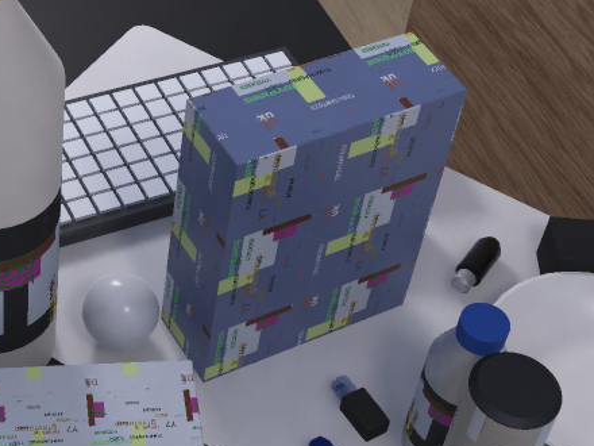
pixel (498, 388) distance from viewpoint = 82.5 cm
front-most of pixel (155, 66), pixel (15, 230) = Pixel (15, 230)
pixel (427, 195) depth estimate = 94.9 cm
pixel (585, 281) distance from lens = 103.9 cm
